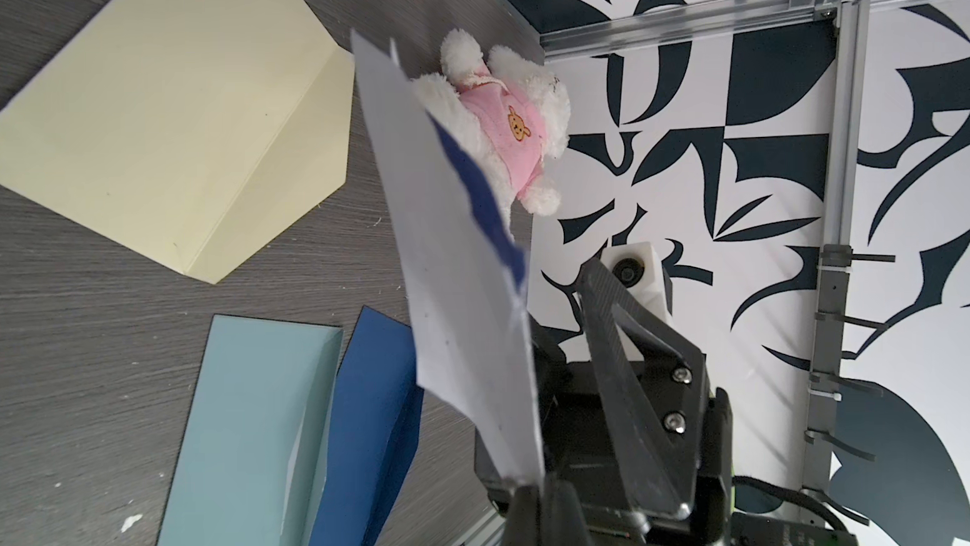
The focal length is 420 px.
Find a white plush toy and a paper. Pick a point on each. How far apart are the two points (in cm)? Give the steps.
White plush toy: pixel (502, 111), depth ≈ 48.9 cm
Paper: pixel (177, 132), depth ≈ 28.0 cm
Offset across the image ≈ 22.0 cm
Depth offset = 48.9 − 28.0 = 20.9 cm
Total distance = √(offset across the image² + depth offset²) = √(22.0² + 20.9²) = 30.3 cm
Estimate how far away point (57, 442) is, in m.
0.241
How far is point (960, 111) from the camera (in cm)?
52.3
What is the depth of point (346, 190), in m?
0.398
